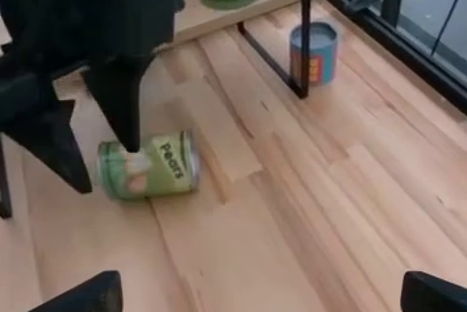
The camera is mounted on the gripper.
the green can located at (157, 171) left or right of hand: left
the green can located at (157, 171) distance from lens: 17.8 inches
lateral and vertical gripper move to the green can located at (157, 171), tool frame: 3.4 inches to the left, 2.4 inches down
